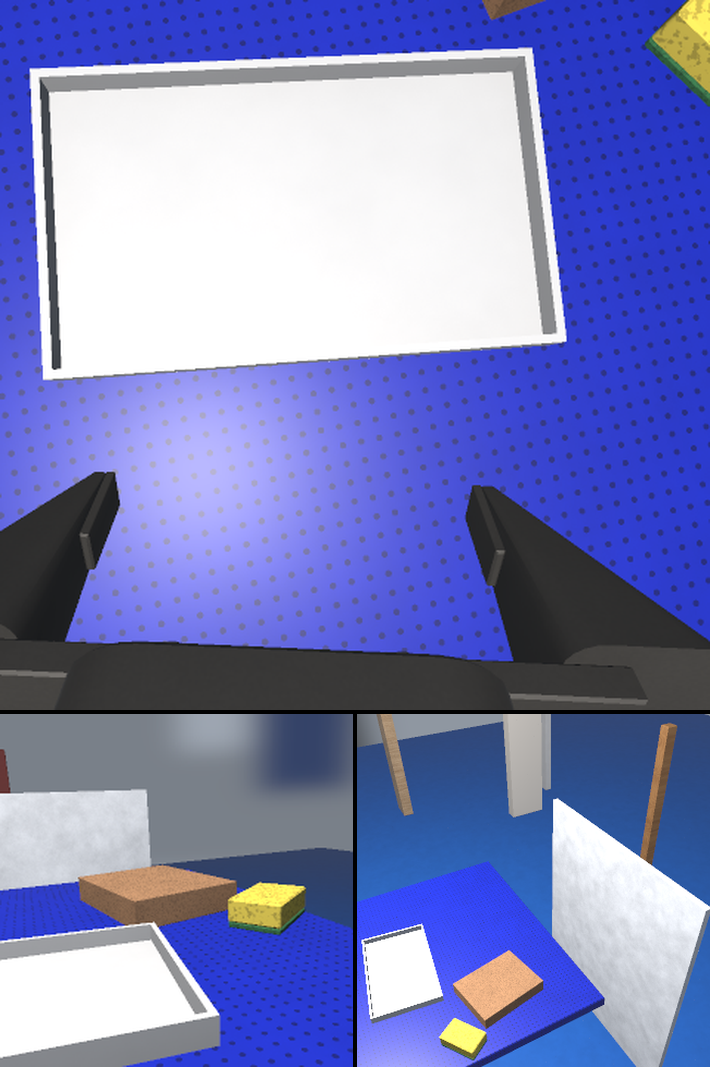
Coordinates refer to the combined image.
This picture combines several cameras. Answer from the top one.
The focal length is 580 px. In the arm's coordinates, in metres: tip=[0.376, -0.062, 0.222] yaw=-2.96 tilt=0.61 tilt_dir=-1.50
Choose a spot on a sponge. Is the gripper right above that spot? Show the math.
Sponge: at (707, 46)
Going straight down, the gripper lands at: (266, 442)
Error right in the image ≈ 0.248 m
Error up in the image ≈ 0.238 m
Image right, in the arm's axes = (cos(yaw), sin(yaw)) = (cos(-2.96), sin(-2.96)) = (-0.984, -0.181)
Image up, in the arm's axes = (-sin(yaw), cos(yaw)) = (0.181, -0.984)
Move = error right × image right + error up × image up = 0.248 × (-0.984, -0.181) + 0.238 × (0.181, -0.984) = (-0.201, -0.279) m
Goal = tip + move = (0.376, -0.062) + (-0.201, -0.279) = (0.175, -0.341) m
Distance to move = √((-0.201)² + (-0.279)²) = 0.344 m
Lined up (within 0.02 m)? 0.344 ≥ 0.02, so no
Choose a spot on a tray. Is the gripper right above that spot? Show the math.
Tray: at (290, 212)
Going straight down, the gripper lands at: (266, 442)
Error right in the image ≈ 0.010 m
Error up in the image ≈ 0.135 m
Image right, in the arm's axes = (cos(yaw), sin(yaw)) = (cos(-2.96), sin(-2.96)) = (-0.984, -0.181)
Image up, in the arm's axes = (-sin(yaw), cos(yaw)) = (0.181, -0.984)
Move = error right × image right + error up × image up = 0.010 × (-0.984, -0.181) + 0.135 × (0.181, -0.984) = (0.015, -0.135) m
Goal = tip + move = (0.376, -0.062) + (0.015, -0.135) = (0.391, -0.197) m
Distance to move = √(0.015² + (-0.135)²) = 0.136 m
Lined up (within 0.02 m)? 0.136 ≥ 0.02, so no
